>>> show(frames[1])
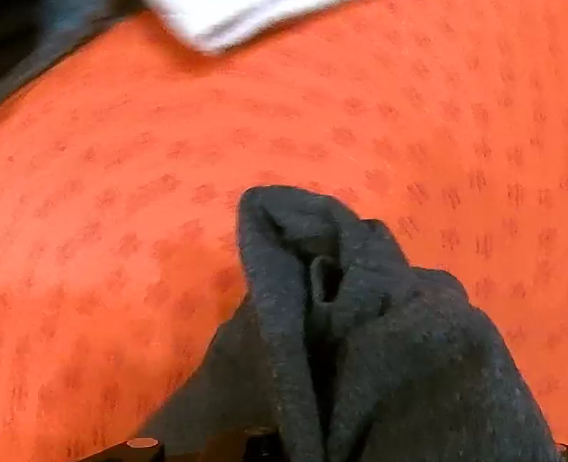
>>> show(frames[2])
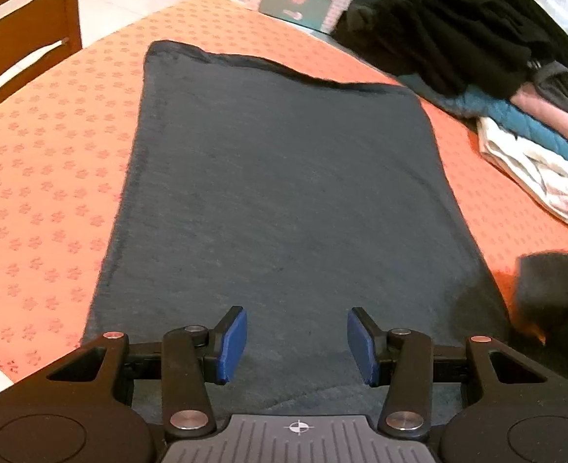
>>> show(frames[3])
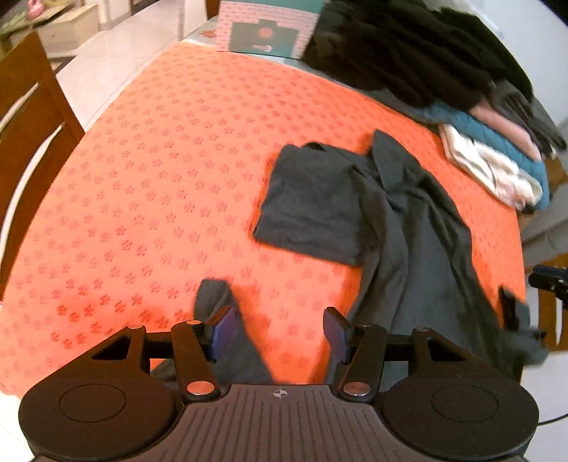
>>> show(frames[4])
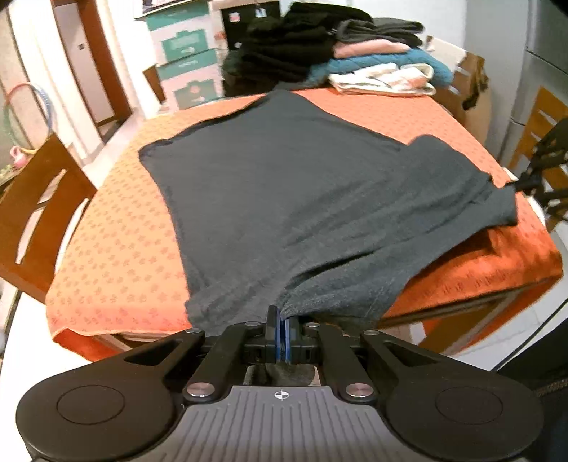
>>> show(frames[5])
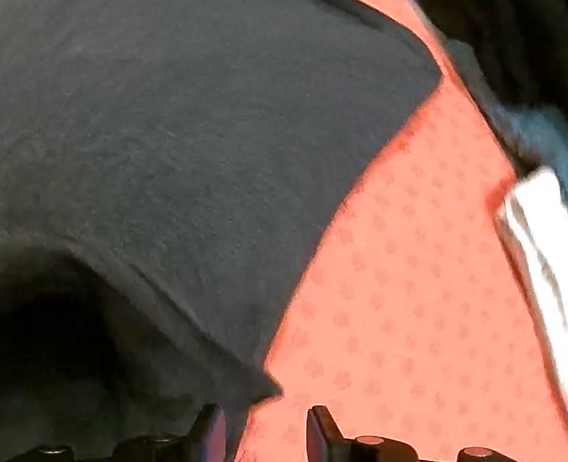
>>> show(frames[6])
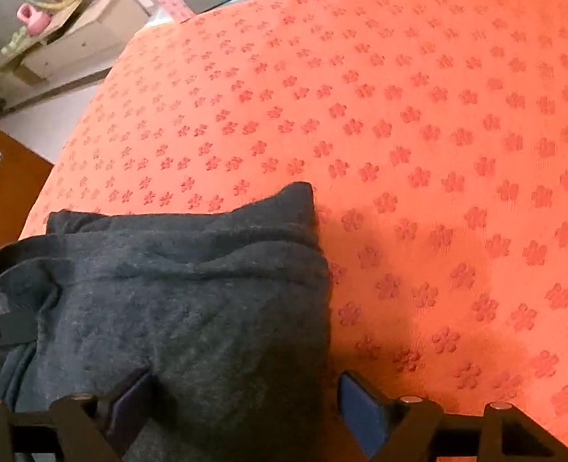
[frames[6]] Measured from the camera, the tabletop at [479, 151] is 8 in away.
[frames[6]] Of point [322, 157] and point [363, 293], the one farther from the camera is point [322, 157].
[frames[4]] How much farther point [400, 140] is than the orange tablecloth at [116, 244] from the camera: 4 in.
